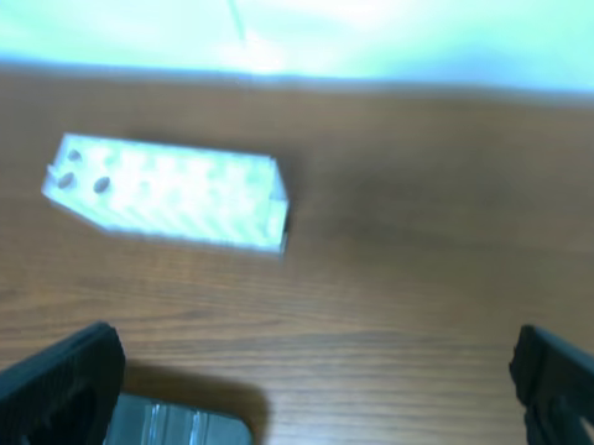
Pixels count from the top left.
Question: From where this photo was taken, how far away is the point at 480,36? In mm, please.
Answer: Approximately 359 mm.

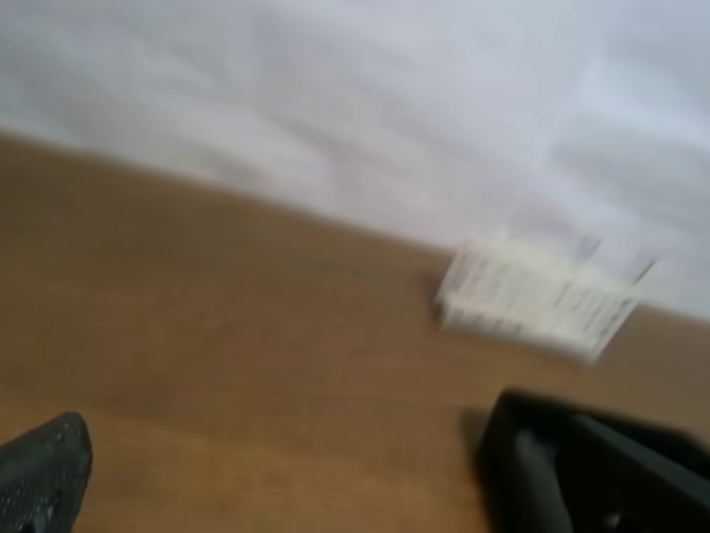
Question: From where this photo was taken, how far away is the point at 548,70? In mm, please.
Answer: Approximately 573 mm.

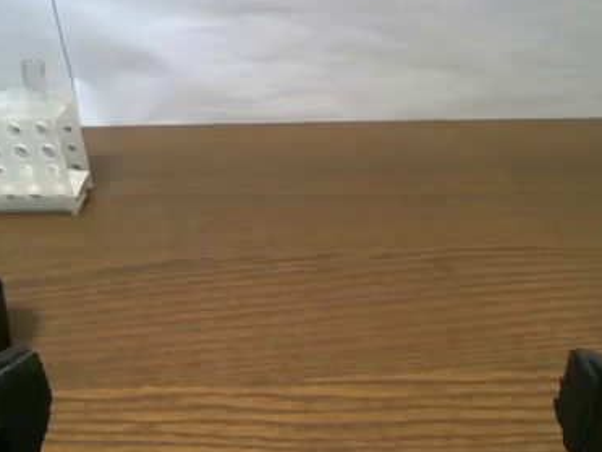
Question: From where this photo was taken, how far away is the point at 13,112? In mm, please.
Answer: Approximately 423 mm.

